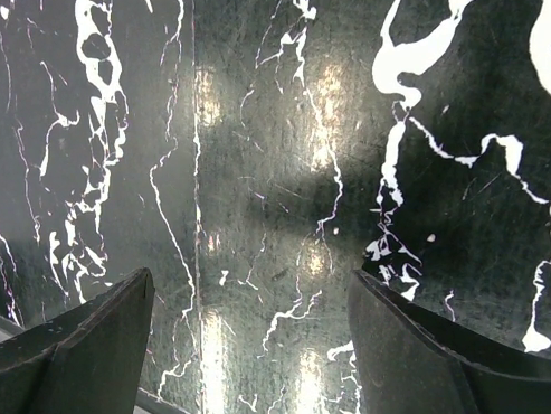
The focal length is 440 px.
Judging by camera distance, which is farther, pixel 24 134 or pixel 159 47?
pixel 24 134

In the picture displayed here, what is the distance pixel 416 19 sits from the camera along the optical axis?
0.409 feet

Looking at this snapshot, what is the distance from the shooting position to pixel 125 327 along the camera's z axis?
0.370 feet

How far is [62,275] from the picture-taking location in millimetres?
246

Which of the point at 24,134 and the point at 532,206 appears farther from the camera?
the point at 24,134

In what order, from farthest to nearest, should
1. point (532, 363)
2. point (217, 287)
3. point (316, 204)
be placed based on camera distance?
point (217, 287)
point (316, 204)
point (532, 363)

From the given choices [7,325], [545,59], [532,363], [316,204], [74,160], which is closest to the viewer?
[532,363]

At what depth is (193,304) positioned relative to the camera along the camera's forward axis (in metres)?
0.200

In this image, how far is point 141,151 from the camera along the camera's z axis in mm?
188

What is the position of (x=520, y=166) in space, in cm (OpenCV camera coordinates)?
(6.7, -1.1, 12.3)

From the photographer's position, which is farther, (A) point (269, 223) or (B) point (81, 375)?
(A) point (269, 223)

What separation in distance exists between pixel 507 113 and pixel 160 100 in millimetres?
123

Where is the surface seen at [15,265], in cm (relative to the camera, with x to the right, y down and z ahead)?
(-16.6, 3.7, 26.8)

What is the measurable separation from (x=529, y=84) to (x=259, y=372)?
0.149 m

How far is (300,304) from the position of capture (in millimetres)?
172

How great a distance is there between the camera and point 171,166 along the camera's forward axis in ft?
0.597

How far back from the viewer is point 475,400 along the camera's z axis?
64mm

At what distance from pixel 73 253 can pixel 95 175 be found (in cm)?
5.5

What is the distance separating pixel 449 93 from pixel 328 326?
93 mm

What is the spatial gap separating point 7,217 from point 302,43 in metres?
0.214

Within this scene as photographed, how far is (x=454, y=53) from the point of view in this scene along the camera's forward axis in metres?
0.123

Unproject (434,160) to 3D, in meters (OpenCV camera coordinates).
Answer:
(0.047, -0.014, 0.133)
